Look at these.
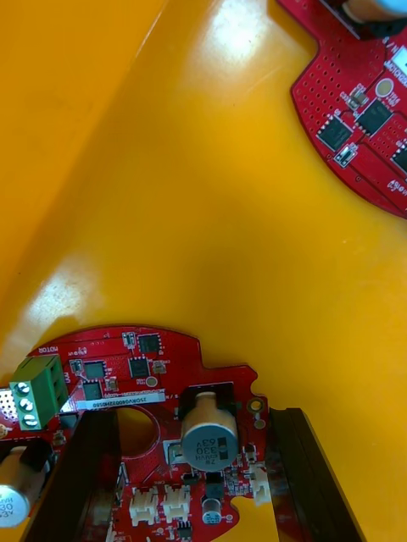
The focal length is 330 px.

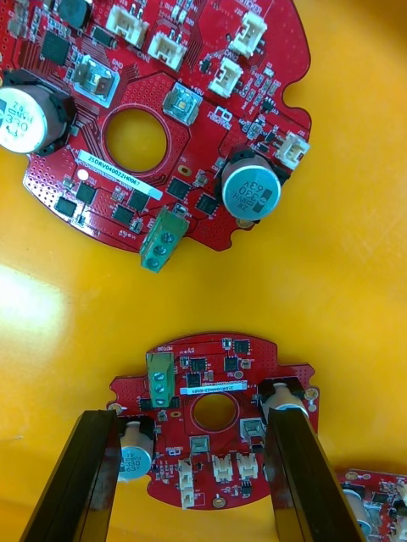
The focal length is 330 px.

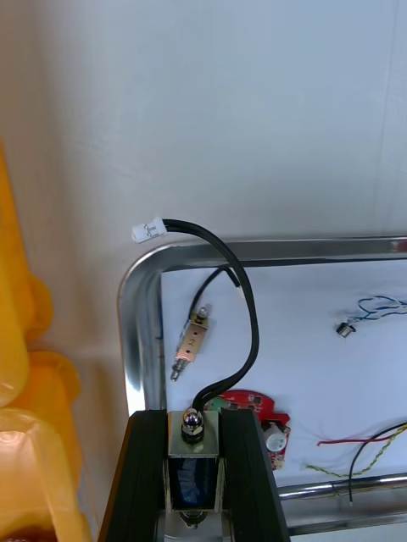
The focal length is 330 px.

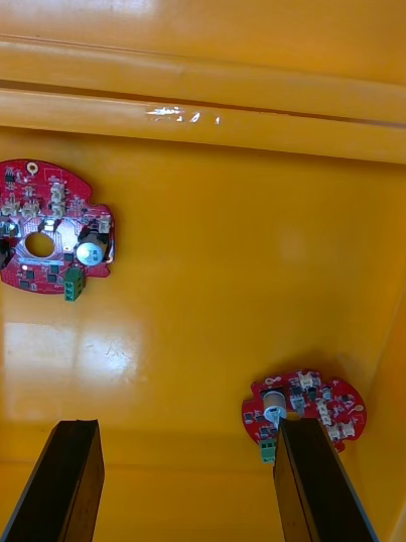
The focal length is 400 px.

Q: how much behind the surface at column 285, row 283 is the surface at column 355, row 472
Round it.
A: About 6 cm
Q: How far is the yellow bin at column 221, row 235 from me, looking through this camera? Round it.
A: About 25 cm
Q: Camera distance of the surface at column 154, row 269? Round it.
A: About 26 cm
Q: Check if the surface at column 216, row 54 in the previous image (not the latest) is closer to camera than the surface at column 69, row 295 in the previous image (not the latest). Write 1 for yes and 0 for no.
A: 1
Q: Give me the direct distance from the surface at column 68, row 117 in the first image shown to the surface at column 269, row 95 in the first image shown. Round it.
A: About 5 cm
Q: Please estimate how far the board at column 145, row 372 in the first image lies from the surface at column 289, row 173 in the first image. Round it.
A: About 7 cm
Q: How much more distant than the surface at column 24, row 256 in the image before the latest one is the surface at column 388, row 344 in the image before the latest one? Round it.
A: About 5 cm
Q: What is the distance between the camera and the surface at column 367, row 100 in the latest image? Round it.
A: About 16 cm
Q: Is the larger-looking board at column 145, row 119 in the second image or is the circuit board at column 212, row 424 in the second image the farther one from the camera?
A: The circuit board
